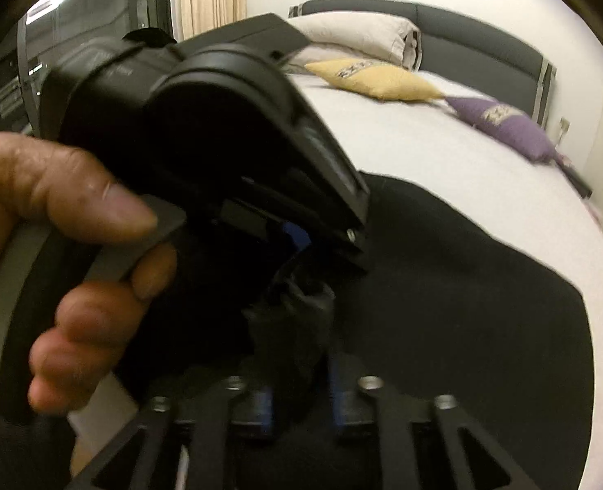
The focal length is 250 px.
Query: The spot at column 499, row 203 — depth? Give it in inches.
Result: 12.3 in
Query: Tell me how far into the scene the spot at column 394, row 130 sits, measured from the camera. Give it in inches.
Result: 19.5 in
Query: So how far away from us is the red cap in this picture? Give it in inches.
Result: No red cap in view, so I can't say.
Query: Give a pixel on a yellow pillow, and its distance along the optical axis in inches.
Result: column 374, row 82, 28.5 in
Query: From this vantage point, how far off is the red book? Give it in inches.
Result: I don't see any red book in this image.
